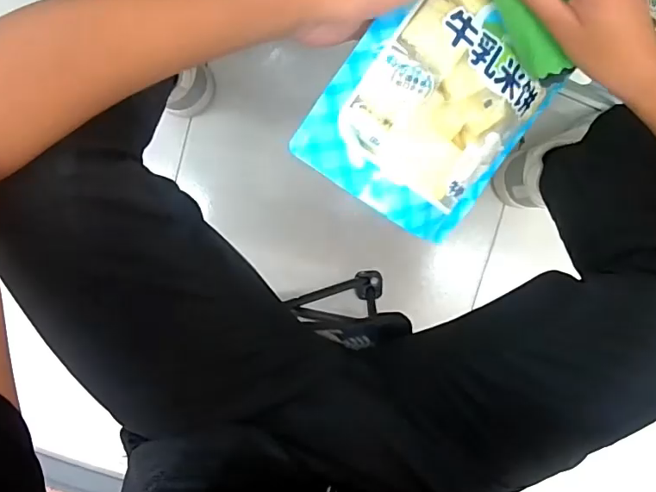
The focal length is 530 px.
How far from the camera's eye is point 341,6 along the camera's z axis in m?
0.302

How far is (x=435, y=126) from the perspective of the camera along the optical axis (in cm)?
36.8

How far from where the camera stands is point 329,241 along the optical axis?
0.830m

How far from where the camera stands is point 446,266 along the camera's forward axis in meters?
0.839

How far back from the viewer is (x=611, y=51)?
0.278 m

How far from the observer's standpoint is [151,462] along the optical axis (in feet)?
1.388

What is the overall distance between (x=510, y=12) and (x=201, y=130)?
556mm

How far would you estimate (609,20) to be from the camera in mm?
267

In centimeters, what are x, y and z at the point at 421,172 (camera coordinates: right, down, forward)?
(6.7, -5.4, 37.6)

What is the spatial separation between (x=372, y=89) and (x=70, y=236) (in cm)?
21.8

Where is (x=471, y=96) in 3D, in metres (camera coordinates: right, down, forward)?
(0.104, -0.109, 0.365)

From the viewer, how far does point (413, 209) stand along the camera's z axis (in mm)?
378

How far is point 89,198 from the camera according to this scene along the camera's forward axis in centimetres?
28.7

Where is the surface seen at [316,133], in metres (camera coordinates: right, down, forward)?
(-0.008, -0.078, 0.363)
